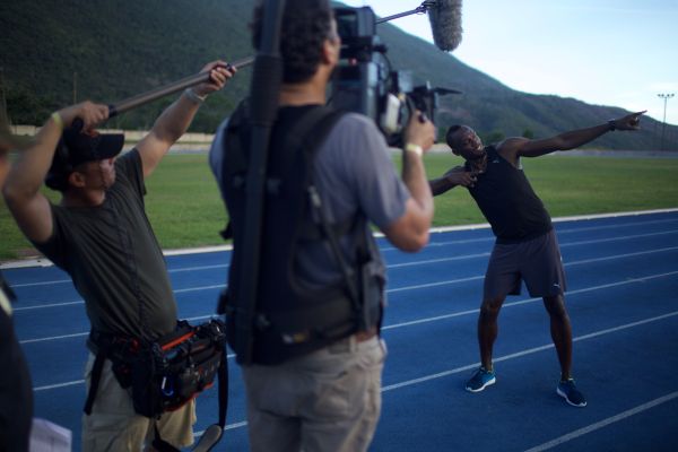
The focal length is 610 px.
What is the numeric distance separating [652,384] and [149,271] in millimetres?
3973

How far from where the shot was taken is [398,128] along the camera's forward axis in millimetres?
1918

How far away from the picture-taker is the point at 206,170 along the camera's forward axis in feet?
95.1

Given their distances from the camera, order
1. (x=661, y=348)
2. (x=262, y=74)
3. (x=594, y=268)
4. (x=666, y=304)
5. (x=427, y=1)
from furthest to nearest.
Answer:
(x=594, y=268) > (x=666, y=304) > (x=661, y=348) > (x=427, y=1) > (x=262, y=74)

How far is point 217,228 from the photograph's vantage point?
12305 millimetres

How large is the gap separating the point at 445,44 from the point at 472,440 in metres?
2.39

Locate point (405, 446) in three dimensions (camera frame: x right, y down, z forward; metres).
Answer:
(0.40, 1.35, 3.74)

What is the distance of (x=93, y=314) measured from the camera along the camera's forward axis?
2580mm

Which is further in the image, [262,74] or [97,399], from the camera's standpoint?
[97,399]

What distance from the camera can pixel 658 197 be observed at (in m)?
20.7

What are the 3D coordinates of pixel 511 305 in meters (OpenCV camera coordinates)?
(1.97, 0.91, 7.00)

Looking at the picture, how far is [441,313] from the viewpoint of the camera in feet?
21.9

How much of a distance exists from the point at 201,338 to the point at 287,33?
59.6 inches

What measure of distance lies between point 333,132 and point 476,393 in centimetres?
341

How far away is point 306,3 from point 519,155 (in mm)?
3430

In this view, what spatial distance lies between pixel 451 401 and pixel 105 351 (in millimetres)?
2675

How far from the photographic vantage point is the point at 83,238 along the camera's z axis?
2.47m

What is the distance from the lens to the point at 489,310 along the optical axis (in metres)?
4.63

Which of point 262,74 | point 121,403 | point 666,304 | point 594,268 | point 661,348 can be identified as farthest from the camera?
point 594,268

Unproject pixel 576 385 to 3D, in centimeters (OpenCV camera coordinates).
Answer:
(184, 123, 472)

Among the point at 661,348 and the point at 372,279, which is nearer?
the point at 372,279

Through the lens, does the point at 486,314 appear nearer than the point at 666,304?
Yes

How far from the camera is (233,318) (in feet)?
6.05
